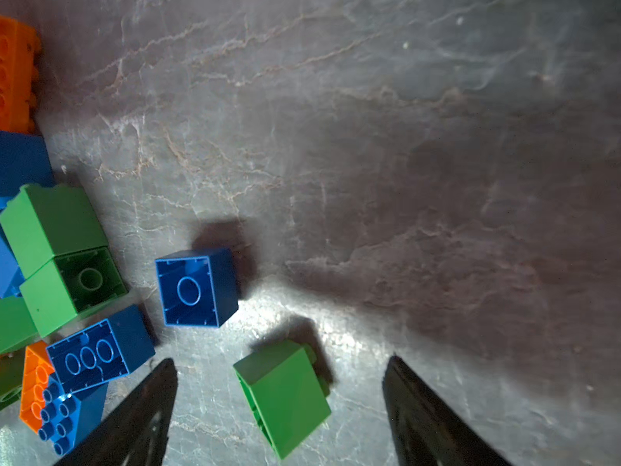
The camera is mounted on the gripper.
Which way should I jog the tool to line it up with the orange lego at x=11, y=39, left or right?
A: left B: right
Answer:
A
Please report the distance between the lens and the green cube at x=49, y=222.
A: 8.1 cm B: 14.4 cm
Answer:
B
Tell me the sideways distance I'd have to cover to line up with the green cube at x=49, y=222.
A: 12.4 cm to the right B: 12.4 cm to the left
Answer:
B
What's the forward offset of the orange lego at x=11, y=39 from the fingertips along the tool axis?
A: 12.7 cm B: 6.8 cm
Answer:
A
